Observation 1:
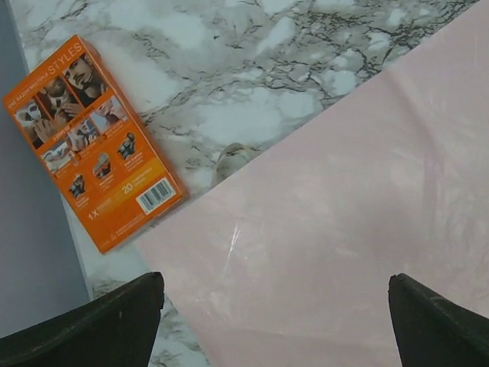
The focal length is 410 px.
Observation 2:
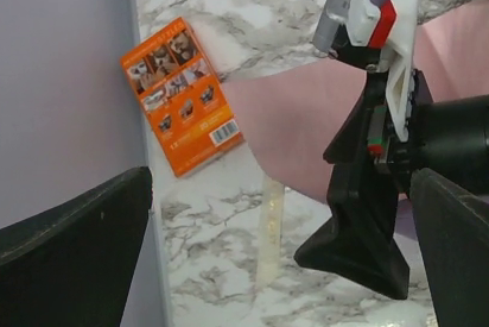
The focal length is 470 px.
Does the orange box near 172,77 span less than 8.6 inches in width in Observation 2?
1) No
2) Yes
2
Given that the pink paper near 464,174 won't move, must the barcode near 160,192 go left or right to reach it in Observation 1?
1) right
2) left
1
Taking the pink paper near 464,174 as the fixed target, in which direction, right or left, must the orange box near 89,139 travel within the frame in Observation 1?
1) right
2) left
1
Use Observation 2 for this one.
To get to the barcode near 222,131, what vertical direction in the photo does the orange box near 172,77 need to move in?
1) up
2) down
2
